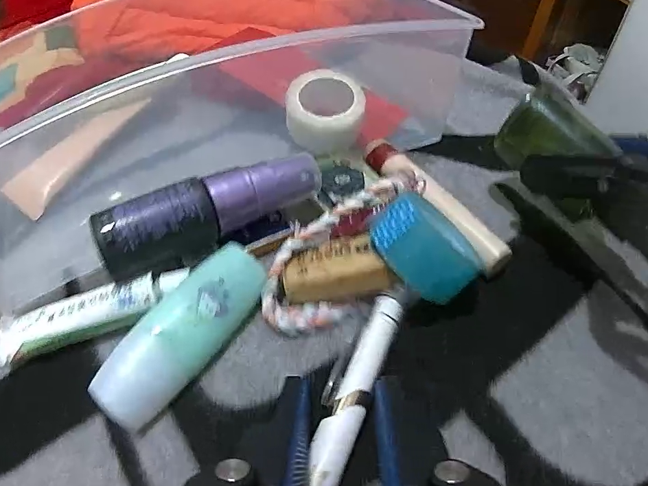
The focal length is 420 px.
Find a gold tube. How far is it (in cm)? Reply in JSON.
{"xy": [338, 270], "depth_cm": 14.2}
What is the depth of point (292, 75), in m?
0.141
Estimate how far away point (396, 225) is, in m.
0.134
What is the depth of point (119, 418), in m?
0.110
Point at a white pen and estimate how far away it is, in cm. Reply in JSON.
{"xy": [353, 412], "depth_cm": 11.6}
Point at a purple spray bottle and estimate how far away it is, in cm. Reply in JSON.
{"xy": [206, 213], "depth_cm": 14.0}
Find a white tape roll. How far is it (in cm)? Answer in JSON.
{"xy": [327, 106], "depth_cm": 16.3}
